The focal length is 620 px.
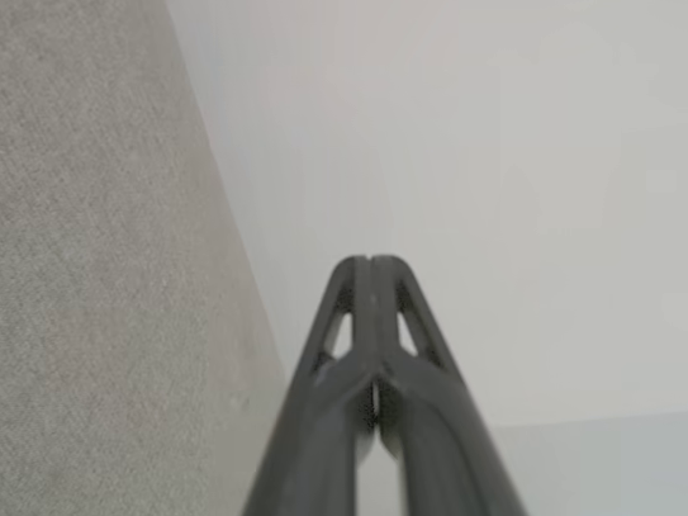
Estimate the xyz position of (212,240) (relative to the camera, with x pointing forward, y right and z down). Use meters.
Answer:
(0.395, -0.081, -0.012)

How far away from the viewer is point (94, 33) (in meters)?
0.280

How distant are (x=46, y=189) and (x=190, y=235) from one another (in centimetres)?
12.8

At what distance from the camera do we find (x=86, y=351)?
0.257 meters

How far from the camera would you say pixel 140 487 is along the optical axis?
291 mm

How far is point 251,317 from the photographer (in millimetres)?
458

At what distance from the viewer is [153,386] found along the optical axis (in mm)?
308

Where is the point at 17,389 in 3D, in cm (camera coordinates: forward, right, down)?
(22.0, -10.9, 4.3)

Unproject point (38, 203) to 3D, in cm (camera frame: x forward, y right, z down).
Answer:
(23.4, -11.2, -2.0)

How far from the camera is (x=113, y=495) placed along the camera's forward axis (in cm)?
27.2

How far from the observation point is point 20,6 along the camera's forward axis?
23.1 centimetres

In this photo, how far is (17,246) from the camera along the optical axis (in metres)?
0.223

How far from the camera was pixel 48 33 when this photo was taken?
24.7 cm
